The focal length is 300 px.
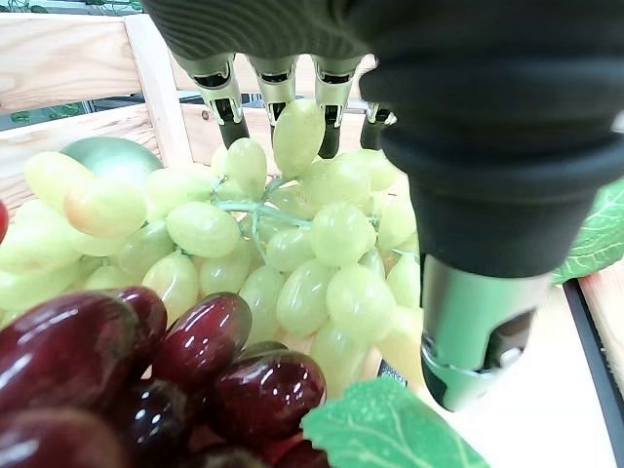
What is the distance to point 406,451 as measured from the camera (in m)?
0.070

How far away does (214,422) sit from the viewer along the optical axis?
0.082 metres

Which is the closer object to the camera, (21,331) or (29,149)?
(21,331)

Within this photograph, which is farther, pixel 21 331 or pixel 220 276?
pixel 220 276

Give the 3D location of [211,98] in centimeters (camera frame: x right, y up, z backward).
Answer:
(-4.5, 6.4, -12.8)

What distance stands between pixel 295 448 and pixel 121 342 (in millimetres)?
51

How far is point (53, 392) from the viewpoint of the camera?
6.5cm

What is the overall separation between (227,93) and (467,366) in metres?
0.131

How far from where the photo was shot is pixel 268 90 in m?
0.130

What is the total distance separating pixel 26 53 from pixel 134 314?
301 mm

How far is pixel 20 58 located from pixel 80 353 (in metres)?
0.307

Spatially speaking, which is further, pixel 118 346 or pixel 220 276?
pixel 220 276

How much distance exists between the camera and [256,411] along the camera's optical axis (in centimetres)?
8.0

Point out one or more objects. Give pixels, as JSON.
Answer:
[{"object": "green leaf", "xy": [390, 429]}]

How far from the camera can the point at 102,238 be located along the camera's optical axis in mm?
118

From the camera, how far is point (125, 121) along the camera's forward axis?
331mm

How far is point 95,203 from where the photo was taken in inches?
4.37

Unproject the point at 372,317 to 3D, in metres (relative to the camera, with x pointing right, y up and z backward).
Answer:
(0.019, -0.023, -0.107)
